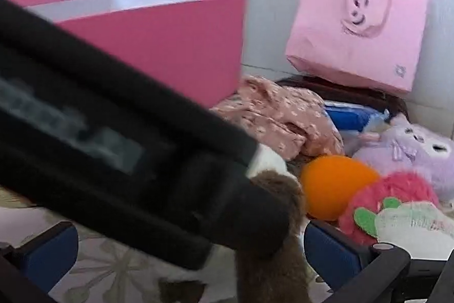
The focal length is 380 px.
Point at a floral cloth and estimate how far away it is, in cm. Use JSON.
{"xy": [288, 119], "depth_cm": 21.7}
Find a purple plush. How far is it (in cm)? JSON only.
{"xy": [405, 145], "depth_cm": 23.9}
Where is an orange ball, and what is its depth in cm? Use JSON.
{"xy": [331, 180], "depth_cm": 20.8}
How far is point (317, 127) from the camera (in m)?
0.220
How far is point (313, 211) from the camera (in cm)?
21.6
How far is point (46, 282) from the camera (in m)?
0.097
